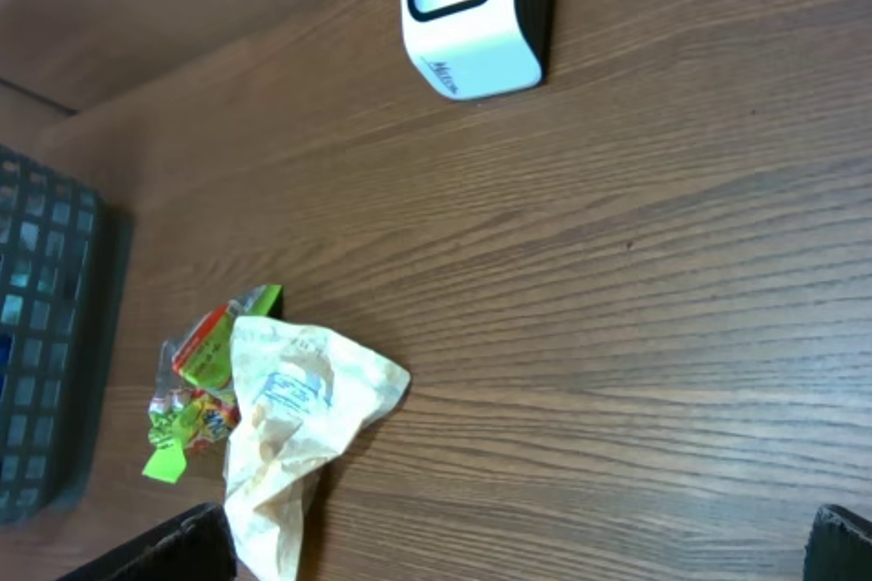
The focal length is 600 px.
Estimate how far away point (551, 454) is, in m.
0.352
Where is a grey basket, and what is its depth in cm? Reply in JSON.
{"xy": [31, 240], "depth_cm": 57.5}
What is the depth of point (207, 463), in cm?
51.2
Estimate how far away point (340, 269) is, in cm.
47.8
